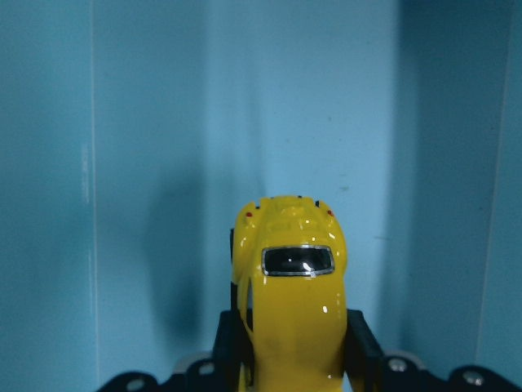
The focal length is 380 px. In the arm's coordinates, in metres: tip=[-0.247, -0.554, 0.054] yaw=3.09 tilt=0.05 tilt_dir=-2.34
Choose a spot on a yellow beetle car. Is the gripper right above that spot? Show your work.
Yellow beetle car: at (289, 245)
Going straight down, the gripper lands at: (291, 335)
Error right in the picture ≈ -0.003 m
Error up in the picture ≈ 0.042 m
Picture right, in the arm's axes = (cos(yaw), sin(yaw)) = (cos(3.09), sin(3.09)) = (-0.999, 0.052)
Picture up, in the arm's axes = (-sin(yaw), cos(yaw)) = (-0.052, -0.999)
Move = error right × picture right + error up × picture up = -0.003 × (-0.999, 0.052) + 0.042 × (-0.052, -0.999) = (0.001, -0.042) m
Goal = tip + move = (-0.247, -0.554) + (0.001, -0.042) = (-0.246, -0.596) m
Distance to move = √(0.001² + (-0.042)²) = 0.042 m
Lined up (within 0.02 m)? 0.042 ≥ 0.02, so no
